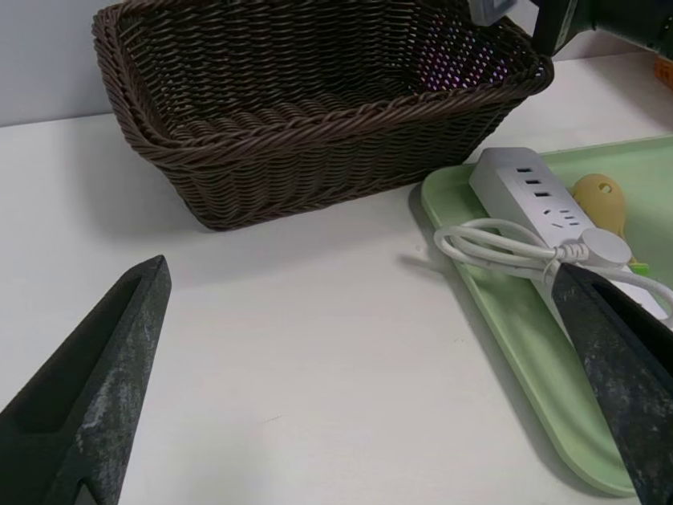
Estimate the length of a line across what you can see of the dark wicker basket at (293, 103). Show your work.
True size ≈ 26.3 cm
Edges: (115, 114), (506, 114)
Size in pixels = 506 − 115 = 391 px
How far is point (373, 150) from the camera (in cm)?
35.6
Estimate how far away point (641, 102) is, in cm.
51.2
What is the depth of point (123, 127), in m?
0.299
